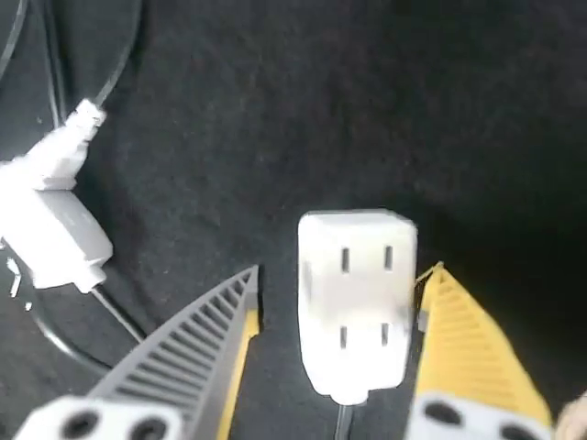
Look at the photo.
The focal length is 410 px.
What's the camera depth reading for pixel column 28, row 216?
17.4 cm
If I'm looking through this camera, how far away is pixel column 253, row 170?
15.1 cm
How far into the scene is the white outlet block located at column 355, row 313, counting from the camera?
12.4 cm
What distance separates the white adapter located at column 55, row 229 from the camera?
17.2 cm
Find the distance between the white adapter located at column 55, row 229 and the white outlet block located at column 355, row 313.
12.8 cm
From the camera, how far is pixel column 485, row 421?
7.2 cm
